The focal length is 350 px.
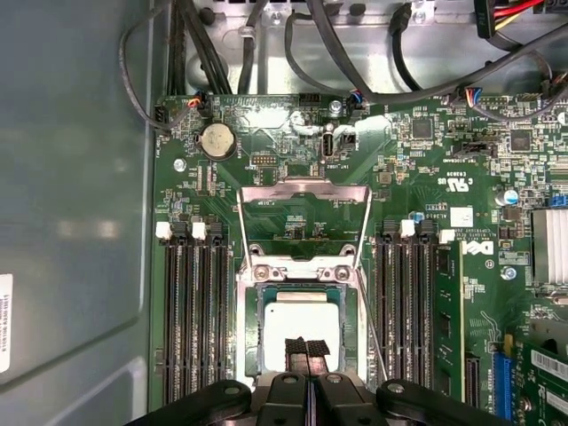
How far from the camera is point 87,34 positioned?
0.493ft

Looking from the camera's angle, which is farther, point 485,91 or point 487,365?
point 485,91

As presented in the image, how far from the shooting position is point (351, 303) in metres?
0.204

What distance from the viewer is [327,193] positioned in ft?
0.678

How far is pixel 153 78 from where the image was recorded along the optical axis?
213 millimetres

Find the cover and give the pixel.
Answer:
[304,188]

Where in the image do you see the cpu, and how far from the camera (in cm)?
(299, 318), 19.8 cm

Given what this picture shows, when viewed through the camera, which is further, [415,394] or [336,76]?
[336,76]

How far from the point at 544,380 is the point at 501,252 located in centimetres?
6.9

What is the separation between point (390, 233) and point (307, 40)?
5.42 inches

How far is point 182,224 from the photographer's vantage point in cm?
19.7

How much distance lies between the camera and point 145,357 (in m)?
0.207

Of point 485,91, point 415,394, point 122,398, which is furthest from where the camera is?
point 485,91

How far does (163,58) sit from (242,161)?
89 mm

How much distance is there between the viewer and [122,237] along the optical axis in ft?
0.598

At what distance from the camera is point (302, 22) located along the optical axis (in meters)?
0.229

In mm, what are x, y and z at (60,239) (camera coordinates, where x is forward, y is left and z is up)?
(134, 86, -8)

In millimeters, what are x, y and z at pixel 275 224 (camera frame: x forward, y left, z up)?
(210, 5, -4)
